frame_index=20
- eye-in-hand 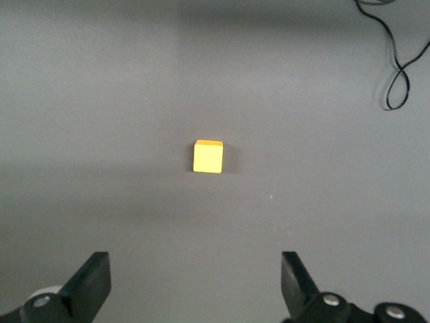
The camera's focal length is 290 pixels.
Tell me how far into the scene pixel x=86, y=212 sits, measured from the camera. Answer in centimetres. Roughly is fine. 60
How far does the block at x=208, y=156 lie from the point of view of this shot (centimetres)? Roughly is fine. 52
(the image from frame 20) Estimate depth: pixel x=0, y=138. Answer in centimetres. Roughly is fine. 57
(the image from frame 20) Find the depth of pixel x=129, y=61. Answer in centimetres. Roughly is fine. 53
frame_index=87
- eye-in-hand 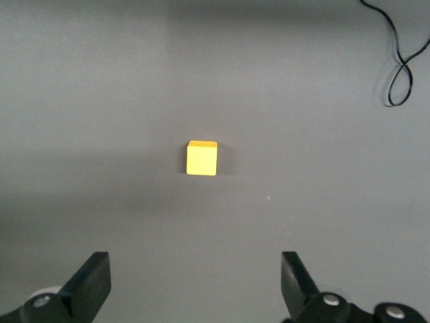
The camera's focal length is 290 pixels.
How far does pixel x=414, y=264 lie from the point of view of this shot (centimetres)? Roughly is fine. 61
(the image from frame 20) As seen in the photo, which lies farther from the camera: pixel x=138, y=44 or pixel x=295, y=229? pixel x=295, y=229
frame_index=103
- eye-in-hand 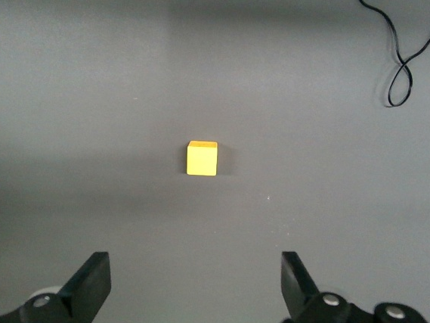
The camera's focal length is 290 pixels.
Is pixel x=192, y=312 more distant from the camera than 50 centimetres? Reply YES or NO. YES
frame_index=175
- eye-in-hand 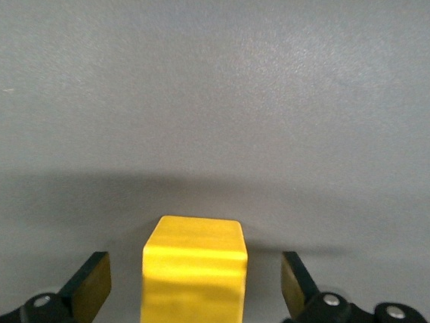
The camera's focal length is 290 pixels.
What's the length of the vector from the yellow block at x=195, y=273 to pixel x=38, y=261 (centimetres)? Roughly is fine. 12
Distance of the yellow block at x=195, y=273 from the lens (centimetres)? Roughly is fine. 13
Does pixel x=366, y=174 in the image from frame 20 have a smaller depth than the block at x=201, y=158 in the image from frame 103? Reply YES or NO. NO
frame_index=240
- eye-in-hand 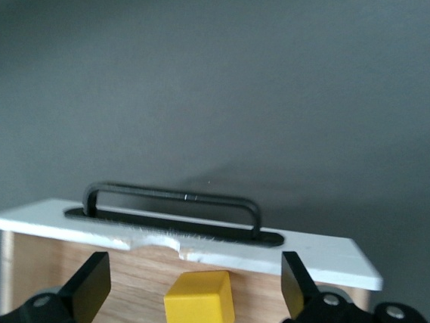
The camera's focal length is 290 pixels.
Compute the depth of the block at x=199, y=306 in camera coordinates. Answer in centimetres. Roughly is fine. 24
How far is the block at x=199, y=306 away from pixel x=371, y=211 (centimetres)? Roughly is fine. 25
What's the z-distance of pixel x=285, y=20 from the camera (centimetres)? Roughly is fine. 35
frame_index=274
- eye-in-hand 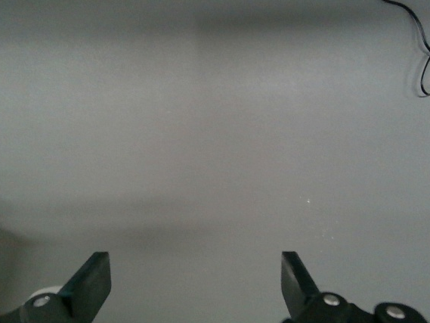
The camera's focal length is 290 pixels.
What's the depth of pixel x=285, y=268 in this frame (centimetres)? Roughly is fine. 14
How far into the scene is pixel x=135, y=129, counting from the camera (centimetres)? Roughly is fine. 55
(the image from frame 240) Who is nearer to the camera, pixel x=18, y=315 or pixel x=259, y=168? pixel x=18, y=315
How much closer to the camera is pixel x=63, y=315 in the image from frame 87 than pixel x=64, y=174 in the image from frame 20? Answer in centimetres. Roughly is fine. 49
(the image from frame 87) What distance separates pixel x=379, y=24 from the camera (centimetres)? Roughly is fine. 49
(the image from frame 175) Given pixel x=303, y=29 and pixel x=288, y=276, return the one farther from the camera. pixel x=303, y=29
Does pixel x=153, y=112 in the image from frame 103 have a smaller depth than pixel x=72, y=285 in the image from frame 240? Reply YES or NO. NO
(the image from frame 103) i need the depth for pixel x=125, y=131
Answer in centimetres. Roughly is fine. 54
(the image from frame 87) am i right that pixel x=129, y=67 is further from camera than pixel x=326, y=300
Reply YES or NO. YES
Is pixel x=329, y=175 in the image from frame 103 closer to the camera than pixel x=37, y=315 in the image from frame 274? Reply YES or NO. NO
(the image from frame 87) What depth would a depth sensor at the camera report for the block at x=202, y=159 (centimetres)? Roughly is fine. 50
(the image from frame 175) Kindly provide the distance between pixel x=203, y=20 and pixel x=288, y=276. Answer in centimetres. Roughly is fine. 15
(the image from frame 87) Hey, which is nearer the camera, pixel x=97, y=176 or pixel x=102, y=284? pixel x=102, y=284
